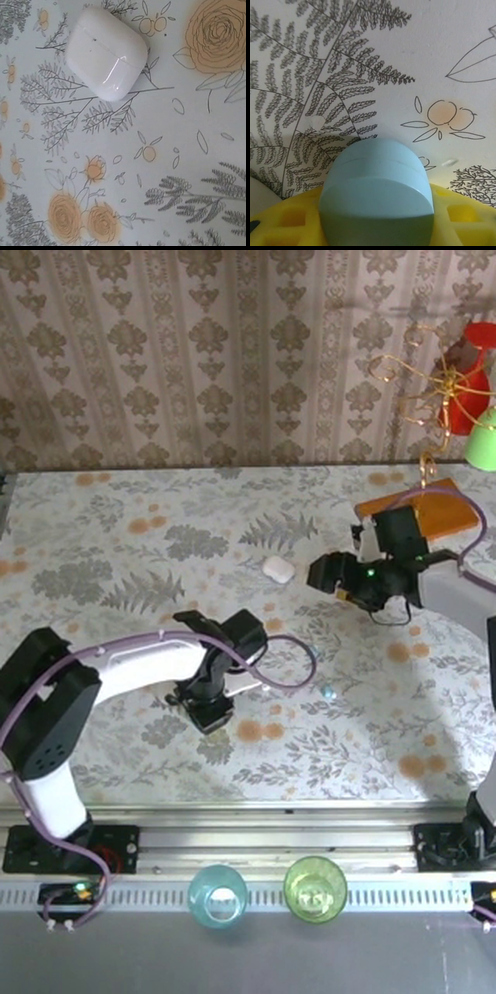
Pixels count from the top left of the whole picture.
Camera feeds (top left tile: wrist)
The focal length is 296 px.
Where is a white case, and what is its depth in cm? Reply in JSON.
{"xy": [106, 53], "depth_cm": 17.1}
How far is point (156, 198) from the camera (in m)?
0.180
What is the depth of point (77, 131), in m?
0.221
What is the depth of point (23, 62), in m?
0.262
